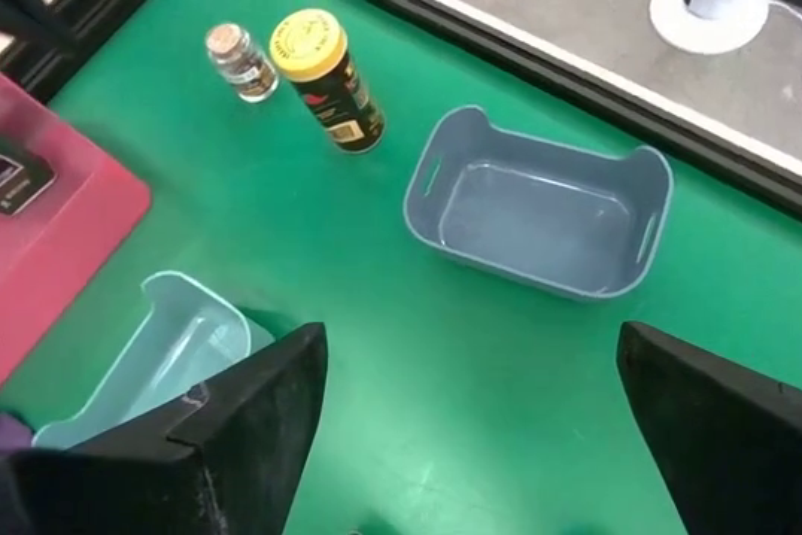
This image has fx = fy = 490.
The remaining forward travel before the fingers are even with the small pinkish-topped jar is 13.2 inches.
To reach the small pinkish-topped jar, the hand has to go left.
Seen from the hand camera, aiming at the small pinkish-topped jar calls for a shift up.
